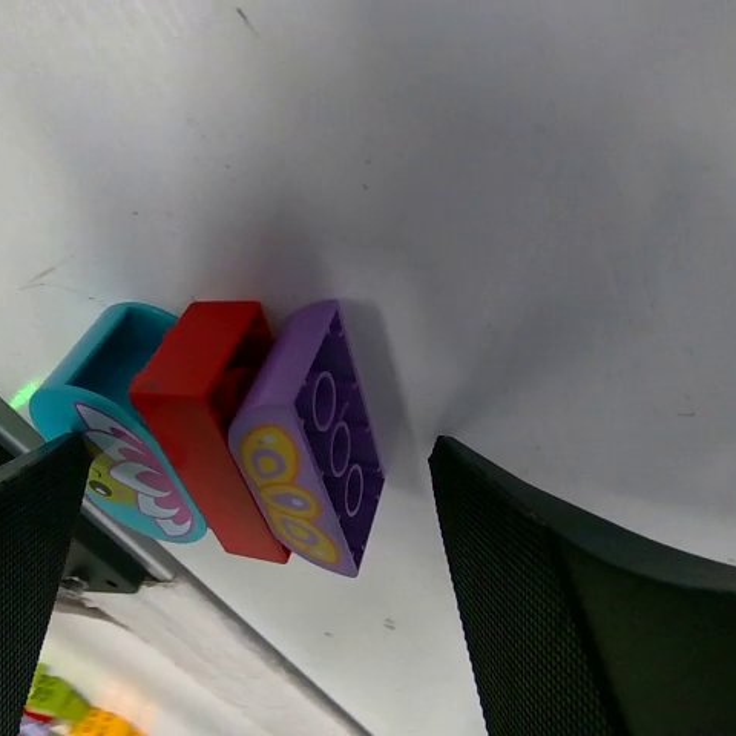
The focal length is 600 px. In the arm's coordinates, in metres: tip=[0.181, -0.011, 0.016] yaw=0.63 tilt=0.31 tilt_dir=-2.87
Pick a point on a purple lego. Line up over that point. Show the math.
Purple lego: at (301, 437)
Spot straight below the gripper: (259, 443)
Error right in the picture ≈ 0.015 m
Error up in the picture ≈ 0.027 m
Picture right, in the arm's axes = (cos(yaw), sin(yaw)) = (cos(0.63), sin(0.63)) = (0.808, 0.589)
Picture up, in the arm's axes = (-sin(yaw), cos(yaw)) = (-0.589, 0.808)
Move = error right × picture right + error up × picture up = 0.015 × (0.808, 0.589) + 0.027 × (-0.589, 0.808) = (-0.004, 0.031) m
Goal = tip + move = (0.181, -0.011) + (-0.004, 0.031) = (0.177, 0.020) m
Distance to move = √((-0.004)² + 0.031²) = 0.031 m
Lined up already (within 0.02 m)? 0.031 ≥ 0.02, so no
